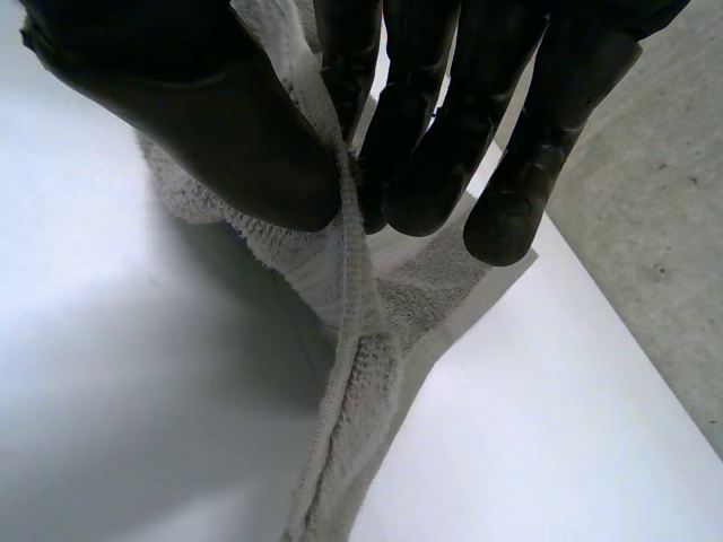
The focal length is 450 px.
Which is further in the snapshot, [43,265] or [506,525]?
[506,525]

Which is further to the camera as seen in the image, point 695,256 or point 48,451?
point 695,256

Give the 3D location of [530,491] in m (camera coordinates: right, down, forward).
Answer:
(0.107, 0.139, 0.273)

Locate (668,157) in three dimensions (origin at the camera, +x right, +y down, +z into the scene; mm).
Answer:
(400, -141, 567)

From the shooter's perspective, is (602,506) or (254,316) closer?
(254,316)

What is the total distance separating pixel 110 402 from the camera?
157 mm

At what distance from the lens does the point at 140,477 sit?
5.94 inches

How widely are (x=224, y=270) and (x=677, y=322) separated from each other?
23.50 inches

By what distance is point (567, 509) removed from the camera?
285 millimetres

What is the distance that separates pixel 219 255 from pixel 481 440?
19.2cm

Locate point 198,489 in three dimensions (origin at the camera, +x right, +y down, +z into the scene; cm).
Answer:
(-5.7, 8.0, 15.9)

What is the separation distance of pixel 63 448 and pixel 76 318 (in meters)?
0.047

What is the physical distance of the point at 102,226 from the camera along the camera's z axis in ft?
0.629

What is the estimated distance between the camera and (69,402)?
15.0 cm

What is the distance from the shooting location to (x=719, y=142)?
532mm

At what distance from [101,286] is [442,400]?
0.649ft

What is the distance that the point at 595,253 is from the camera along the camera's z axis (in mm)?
631

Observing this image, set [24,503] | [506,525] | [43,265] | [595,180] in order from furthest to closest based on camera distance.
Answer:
[595,180], [506,525], [43,265], [24,503]

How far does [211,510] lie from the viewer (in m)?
0.157

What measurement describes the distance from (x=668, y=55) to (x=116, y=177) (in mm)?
660

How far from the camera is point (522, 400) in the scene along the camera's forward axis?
0.328 meters

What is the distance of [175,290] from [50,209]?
0.060 m

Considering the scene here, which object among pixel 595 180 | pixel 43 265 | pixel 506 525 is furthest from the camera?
pixel 595 180
